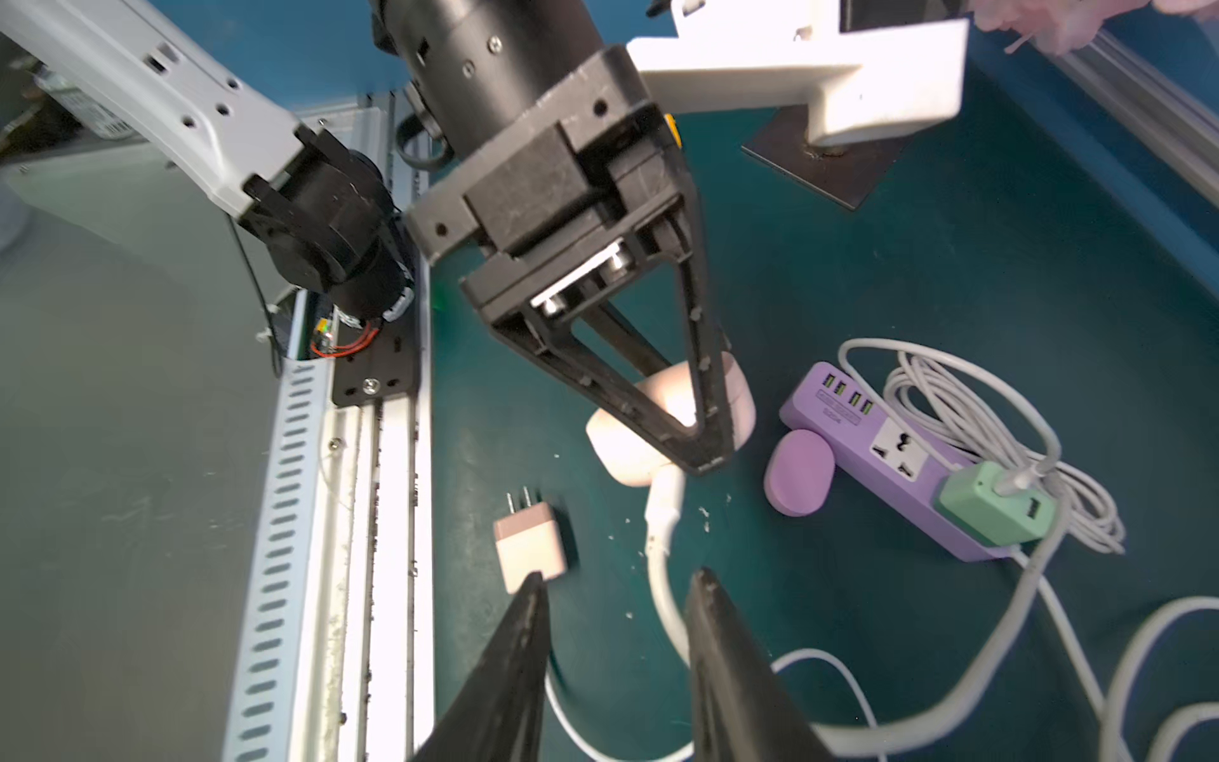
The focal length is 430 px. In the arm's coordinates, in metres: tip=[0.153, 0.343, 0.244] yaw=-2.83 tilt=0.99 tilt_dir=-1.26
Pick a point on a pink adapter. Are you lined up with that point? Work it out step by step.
Pink adapter: pixel (527, 554)
Spot straight below the gripper: (611, 616)
Offset right in the image ~ -0.058 m
Offset up in the image ~ 0.035 m
Image right, in the arm's axes = (cos(yaw), sin(yaw)) = (cos(-2.83), sin(-2.83)) = (-0.952, -0.307)
Image up, in the arm's axes = (-sin(yaw), cos(yaw)) = (0.307, -0.952)
Move = offset right * image right + offset up * image up = -0.058 * (-0.952, -0.307) + 0.035 * (0.307, -0.952) = (0.066, -0.016) m
New position = tip + move = (0.153, 0.343) + (0.066, -0.016) = (0.219, 0.327) m
Length of the move = sqrt(0.066**2 + (-0.016)**2) = 0.068 m
Lined up (within 0.02 m)? 0.068 >= 0.02, so no
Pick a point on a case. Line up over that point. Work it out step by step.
Case: pixel (619, 448)
Spot straight below the gripper: (611, 616)
Offset right in the image ~ 0.003 m
Offset up in the image ~ 0.047 m
Image right, in the arm's axes = (cos(yaw), sin(yaw)) = (cos(-2.83), sin(-2.83)) = (-0.952, -0.307)
Image up, in the arm's axes = (-sin(yaw), cos(yaw)) = (0.307, -0.952)
Move = offset right * image right + offset up * image up = 0.003 * (-0.952, -0.307) + 0.047 * (0.307, -0.952) = (0.012, -0.046) m
New position = tip + move = (0.153, 0.343) + (0.012, -0.046) = (0.165, 0.297) m
Length of the move = sqrt(0.012**2 + (-0.046)**2) = 0.048 m
Lined up before moving (within 0.02 m)? 0.048 >= 0.02, so no
